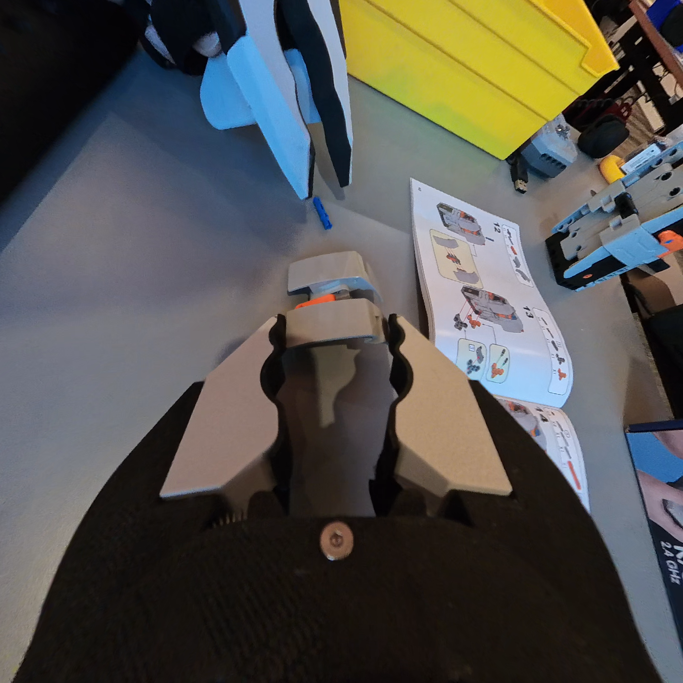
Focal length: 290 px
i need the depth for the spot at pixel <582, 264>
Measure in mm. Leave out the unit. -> 255
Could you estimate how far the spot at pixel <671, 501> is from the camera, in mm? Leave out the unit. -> 202
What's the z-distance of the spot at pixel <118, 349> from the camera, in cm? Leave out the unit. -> 12
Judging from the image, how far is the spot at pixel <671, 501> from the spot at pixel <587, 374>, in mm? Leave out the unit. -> 98
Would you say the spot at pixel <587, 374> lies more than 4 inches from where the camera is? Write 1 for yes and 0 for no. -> 1
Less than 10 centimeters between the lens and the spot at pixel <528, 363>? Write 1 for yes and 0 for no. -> 0
